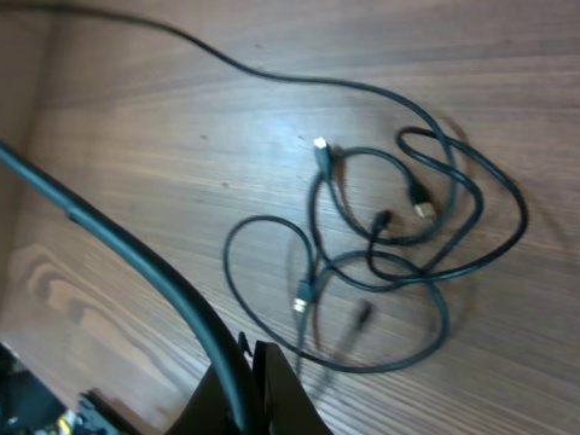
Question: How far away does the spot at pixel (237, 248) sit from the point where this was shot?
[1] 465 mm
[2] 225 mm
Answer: 1

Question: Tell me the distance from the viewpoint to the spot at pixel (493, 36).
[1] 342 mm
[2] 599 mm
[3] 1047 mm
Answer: 1

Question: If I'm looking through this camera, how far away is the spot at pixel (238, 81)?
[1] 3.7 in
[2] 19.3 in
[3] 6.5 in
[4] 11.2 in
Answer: 2

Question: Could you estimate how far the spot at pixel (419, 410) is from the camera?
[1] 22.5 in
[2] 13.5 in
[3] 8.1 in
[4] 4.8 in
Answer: 2

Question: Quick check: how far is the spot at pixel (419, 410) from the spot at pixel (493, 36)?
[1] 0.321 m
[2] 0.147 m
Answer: 1

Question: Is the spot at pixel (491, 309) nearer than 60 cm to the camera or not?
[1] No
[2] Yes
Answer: 2

